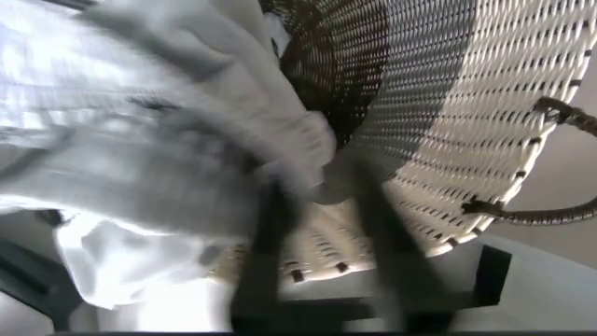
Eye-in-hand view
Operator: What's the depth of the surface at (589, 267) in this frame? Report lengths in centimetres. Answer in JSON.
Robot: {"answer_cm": 69.2}
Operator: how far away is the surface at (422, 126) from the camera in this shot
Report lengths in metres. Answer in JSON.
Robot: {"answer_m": 0.438}
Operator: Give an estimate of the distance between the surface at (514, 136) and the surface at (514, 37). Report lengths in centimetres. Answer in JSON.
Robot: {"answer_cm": 15.5}
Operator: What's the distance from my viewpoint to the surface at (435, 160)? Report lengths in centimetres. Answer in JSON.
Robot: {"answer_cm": 37.7}
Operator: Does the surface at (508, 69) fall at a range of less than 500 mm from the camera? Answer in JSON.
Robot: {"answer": true}
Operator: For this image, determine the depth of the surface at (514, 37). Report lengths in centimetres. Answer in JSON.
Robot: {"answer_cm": 37.5}
